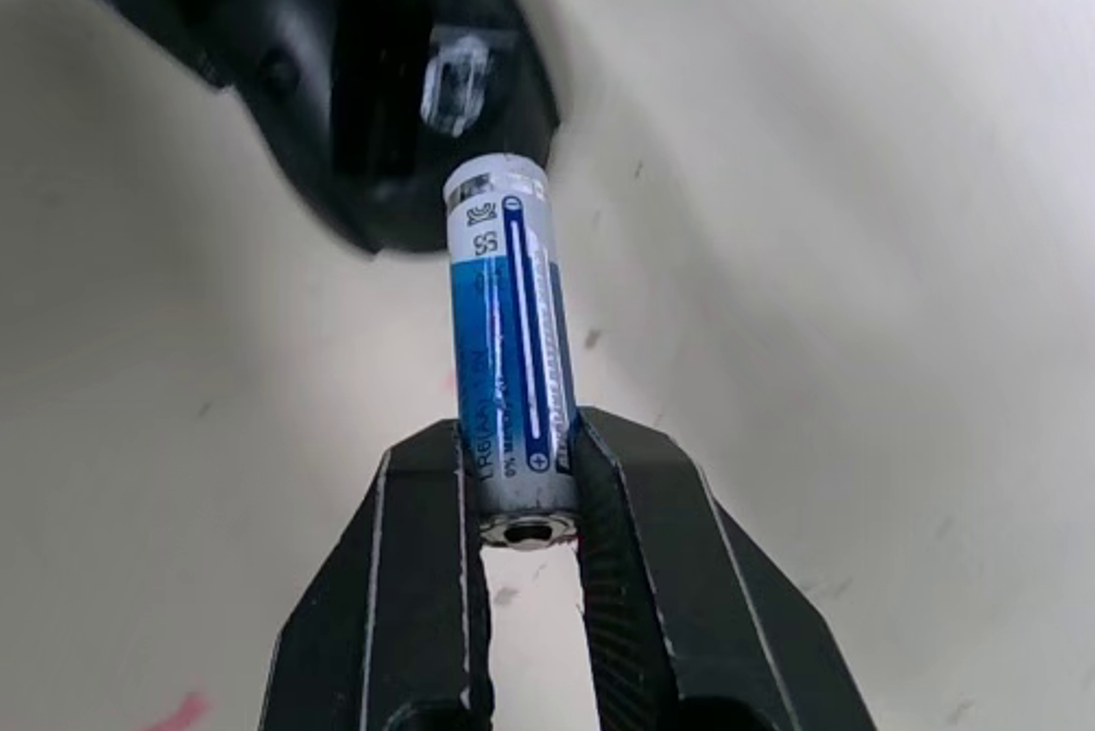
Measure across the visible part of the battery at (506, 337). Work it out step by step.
Real size ≈ 1.3 cm
Endpoints: (455, 341), (566, 333)
Size in the image = √((566 - 455)² + (341 - 333)²) = 111 px
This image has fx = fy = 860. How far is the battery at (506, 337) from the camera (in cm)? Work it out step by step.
Distance = focal length × real size / size in the image = 860 × 1.3 / 111 = 10.1 cm
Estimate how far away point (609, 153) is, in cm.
18.9
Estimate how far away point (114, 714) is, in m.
0.162
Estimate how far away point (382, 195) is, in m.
0.169
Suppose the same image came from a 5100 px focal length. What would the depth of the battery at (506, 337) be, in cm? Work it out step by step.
Distance = focal length × real size / size in the image = 5100 × 1.3 / 111 = 59.7 cm
